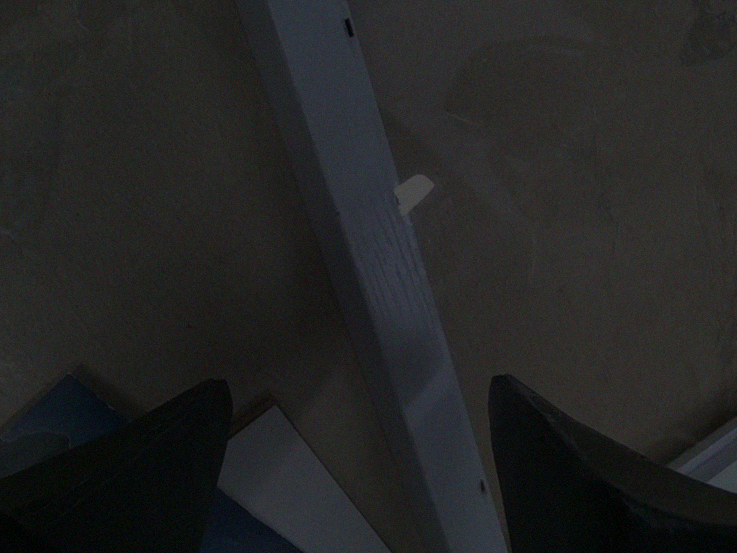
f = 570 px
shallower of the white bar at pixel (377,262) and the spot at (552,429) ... the spot at (552,429)
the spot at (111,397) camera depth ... 156 mm
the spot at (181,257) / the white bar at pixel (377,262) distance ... 54 mm
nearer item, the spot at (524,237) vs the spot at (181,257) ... the spot at (181,257)
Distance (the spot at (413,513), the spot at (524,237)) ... 106 mm
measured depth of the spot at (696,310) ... 244 mm
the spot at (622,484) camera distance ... 75 mm
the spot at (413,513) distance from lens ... 199 mm
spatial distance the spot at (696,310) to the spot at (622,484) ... 203 mm
